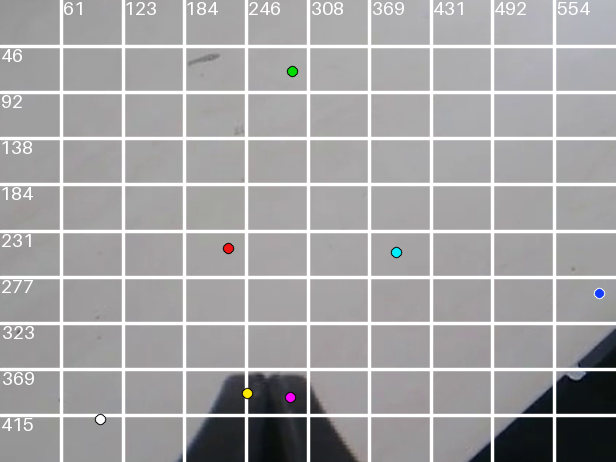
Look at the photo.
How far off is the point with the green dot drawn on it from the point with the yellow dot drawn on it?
About 0.216 m.

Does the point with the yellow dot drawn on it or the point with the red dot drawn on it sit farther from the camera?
The point with the red dot drawn on it.

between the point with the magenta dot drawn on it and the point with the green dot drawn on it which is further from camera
The point with the green dot drawn on it.

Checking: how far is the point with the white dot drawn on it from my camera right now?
About 0.270 m.

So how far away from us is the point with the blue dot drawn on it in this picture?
About 0.355 m.

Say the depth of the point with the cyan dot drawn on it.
About 0.317 m.

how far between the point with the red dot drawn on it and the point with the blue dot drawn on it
About 0.186 m.

